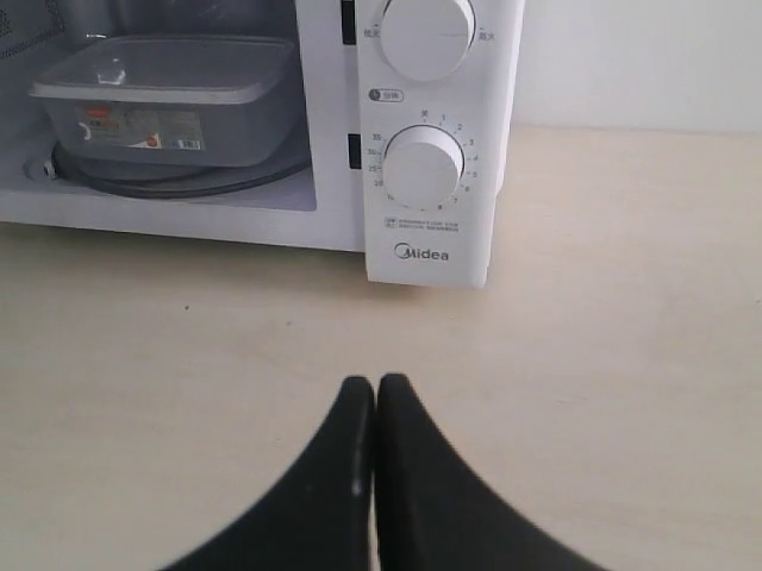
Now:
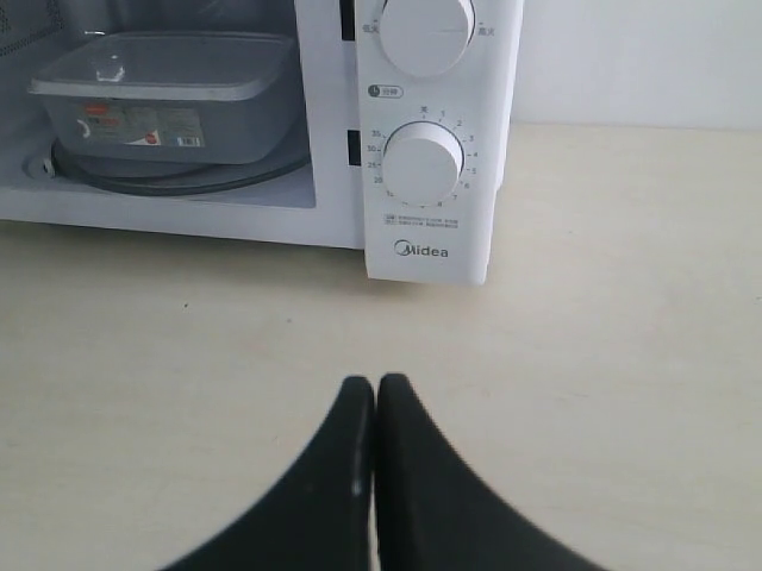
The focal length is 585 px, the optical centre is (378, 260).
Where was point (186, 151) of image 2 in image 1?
[187, 154]
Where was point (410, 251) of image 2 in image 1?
[410, 254]
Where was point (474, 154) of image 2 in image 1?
[474, 157]
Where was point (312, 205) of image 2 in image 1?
[313, 208]
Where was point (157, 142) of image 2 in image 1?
[158, 144]
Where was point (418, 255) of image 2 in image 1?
[418, 258]
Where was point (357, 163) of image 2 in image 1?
[358, 166]
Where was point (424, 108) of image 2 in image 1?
[425, 112]
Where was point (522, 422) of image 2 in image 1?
[522, 426]
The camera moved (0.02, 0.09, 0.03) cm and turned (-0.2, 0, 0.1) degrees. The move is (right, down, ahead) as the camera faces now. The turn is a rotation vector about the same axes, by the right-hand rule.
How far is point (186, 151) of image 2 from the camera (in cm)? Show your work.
Same point in image 1: (187, 154)
Lens distortion: small
Corrected for the turn = (187, 154) rotated by (0.2, 0, -0.1) degrees = (187, 152)
Disparity in x = 187 - 186 = 1 px, too small to triangulate
Depth: about 43.3 cm
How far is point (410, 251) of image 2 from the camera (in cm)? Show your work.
Same point in image 1: (410, 254)
Lens distortion: small
Corrected for the turn = (410, 254) rotated by (0.2, 0, -0.1) degrees = (410, 252)
Disparity in y = 252 - 251 = 1 px, too small to triangulate
Depth: about 36.7 cm
